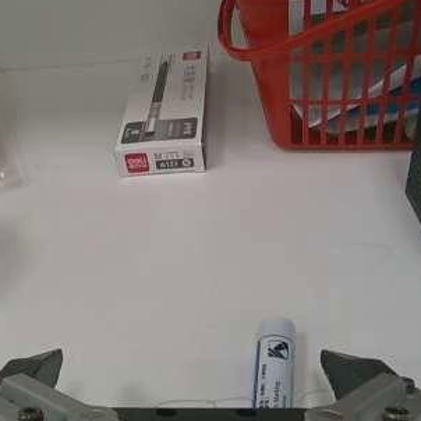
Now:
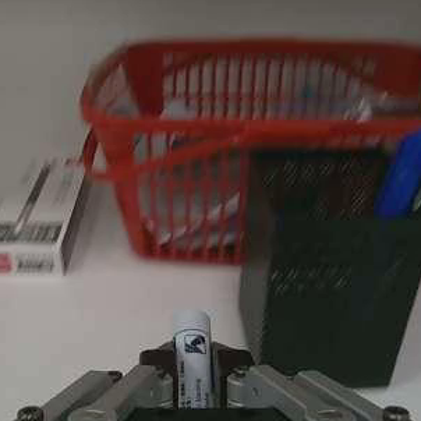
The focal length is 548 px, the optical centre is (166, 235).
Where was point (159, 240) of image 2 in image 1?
[309, 124]
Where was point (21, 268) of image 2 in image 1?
[159, 167]
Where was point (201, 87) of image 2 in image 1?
out of view
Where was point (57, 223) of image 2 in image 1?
[192, 117]
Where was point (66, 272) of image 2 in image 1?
[206, 168]
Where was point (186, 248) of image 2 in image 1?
[338, 132]
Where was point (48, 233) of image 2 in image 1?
[184, 128]
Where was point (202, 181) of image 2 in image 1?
[365, 51]
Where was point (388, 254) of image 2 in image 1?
out of view
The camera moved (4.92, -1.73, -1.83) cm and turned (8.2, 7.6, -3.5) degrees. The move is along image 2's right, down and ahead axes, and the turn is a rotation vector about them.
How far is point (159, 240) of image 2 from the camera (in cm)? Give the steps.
Match in image 1: (309, 124)
Lens distortion: small
Without the rotation = (309, 124) rotated by (-8.2, -7.6, 3.5) degrees = (236, 212)
Shift in x = 236 - 159 = 77 px
Pixels from centre = 236 - 166 = 70 px
Depth = (focal length × move right - pixels from centre × move ahead) / shift = (548 × 4.92 - 70 × (-1.83)) / 77 = (2696.16 - (-128.1)) / 77 = 2824.26 / 77 = 36.7 cm
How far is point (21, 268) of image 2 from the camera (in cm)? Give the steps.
Match in image 1: (159, 167)
Lens distortion: small
Without the rotation = (159, 167) rotated by (-8.2, -7.6, 3.5) degrees = (88, 243)
Shift in x = 88 - 21 = 67 px
Pixels from centre = 88 - 166 = -78 px
Depth = (focal length × move right - pixels from centre × move ahead) / shift = (548 × 4.92 - (-78) × (-1.83)) / 67 = (2696.16 - 142.74) / 67 = 2553.42 / 67 = 38.1 cm
